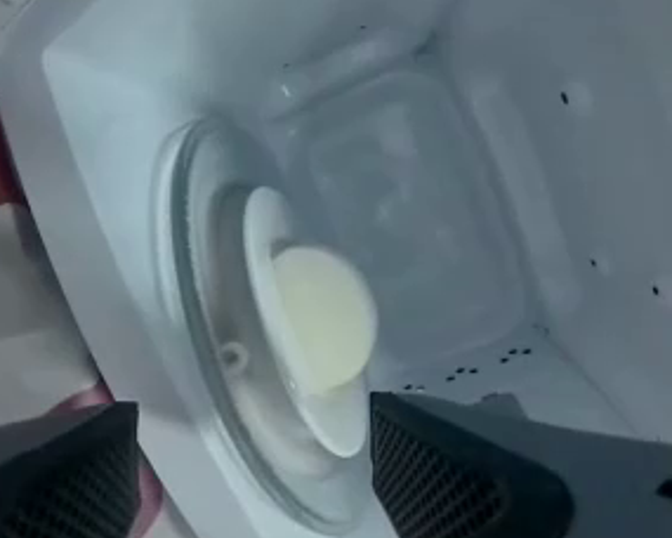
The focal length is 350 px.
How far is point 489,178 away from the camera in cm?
30.3

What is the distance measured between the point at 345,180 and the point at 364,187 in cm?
1.9

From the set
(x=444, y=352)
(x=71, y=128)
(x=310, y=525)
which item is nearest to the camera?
(x=71, y=128)

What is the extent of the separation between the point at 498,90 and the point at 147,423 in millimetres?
285

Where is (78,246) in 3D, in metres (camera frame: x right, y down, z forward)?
(-0.076, -0.005, 0.088)

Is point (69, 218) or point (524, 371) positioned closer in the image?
point (69, 218)

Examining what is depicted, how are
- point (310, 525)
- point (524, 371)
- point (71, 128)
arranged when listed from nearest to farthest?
point (71, 128), point (310, 525), point (524, 371)

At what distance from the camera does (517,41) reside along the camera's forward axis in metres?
0.17

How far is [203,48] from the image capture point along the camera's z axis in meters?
0.15

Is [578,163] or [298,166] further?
[298,166]

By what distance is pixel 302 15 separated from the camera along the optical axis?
0.561 feet

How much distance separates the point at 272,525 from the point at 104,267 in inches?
4.19

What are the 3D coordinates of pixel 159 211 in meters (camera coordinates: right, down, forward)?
(-0.061, -0.019, 0.111)

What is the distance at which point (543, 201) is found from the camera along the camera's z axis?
256 mm

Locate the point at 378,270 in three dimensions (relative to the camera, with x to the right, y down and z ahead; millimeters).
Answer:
(41, 1, 346)

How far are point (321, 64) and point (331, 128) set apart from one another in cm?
6.8

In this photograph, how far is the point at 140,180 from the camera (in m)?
0.11

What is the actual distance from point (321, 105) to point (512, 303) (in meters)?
0.25

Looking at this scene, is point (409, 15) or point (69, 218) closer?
point (69, 218)

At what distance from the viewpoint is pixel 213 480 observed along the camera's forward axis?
0.10 m

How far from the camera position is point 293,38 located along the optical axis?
19.6cm

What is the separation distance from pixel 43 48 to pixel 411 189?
297mm

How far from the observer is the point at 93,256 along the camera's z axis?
88 mm
